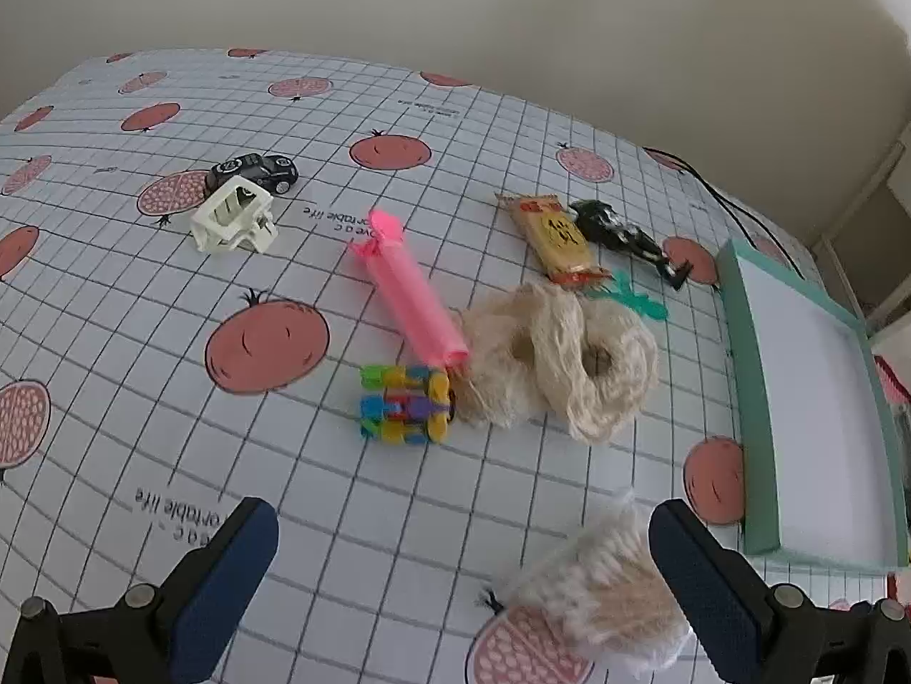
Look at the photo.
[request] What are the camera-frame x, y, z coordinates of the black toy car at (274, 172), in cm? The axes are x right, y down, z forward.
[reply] (-13.6, -14.9, 27.8)
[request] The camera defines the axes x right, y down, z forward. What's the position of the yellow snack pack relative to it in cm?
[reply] (6.3, -9.8, 28.9)
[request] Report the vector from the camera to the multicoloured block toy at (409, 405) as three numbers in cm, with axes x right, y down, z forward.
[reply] (-2.2, 1.2, 19.1)
